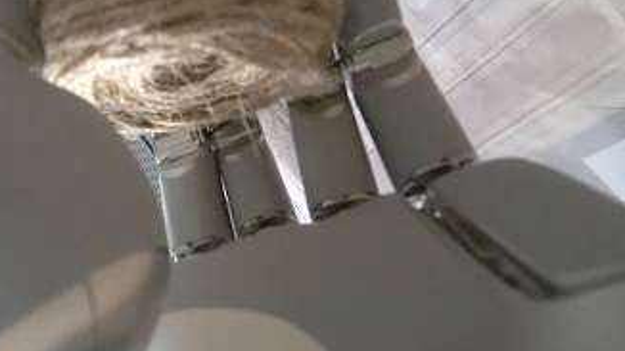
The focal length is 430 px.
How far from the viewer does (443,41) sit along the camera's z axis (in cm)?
47.7

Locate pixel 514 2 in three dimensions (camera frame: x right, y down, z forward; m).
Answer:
(0.174, -0.146, 0.443)

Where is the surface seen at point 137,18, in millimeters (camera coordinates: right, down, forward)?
(-30, -25, 67)

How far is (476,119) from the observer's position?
0.494 m

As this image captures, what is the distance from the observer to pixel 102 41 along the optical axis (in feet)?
0.223

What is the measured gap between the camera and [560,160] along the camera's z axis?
1.578 ft

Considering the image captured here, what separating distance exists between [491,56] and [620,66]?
89mm

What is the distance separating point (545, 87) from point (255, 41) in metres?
0.443

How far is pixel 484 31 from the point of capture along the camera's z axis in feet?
1.512

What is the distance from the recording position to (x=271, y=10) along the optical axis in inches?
3.00

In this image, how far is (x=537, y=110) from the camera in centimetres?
47.1

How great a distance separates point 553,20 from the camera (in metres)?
0.439

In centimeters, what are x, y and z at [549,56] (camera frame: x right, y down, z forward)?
(20.1, -10.1, 45.1)

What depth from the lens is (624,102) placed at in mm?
446
